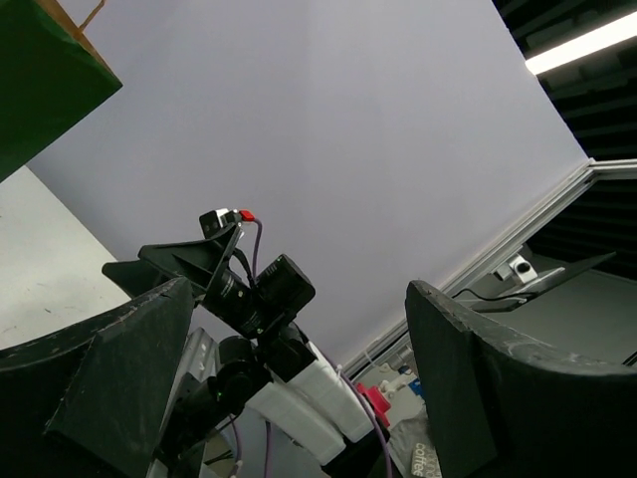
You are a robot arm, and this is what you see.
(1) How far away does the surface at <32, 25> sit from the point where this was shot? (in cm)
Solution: 25.1
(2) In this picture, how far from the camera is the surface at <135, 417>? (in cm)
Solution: 10.4
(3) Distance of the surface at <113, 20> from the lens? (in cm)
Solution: 74.2
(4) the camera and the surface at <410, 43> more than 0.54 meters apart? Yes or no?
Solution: yes
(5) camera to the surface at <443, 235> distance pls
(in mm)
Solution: 899
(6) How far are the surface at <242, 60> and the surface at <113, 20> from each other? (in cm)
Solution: 25.1
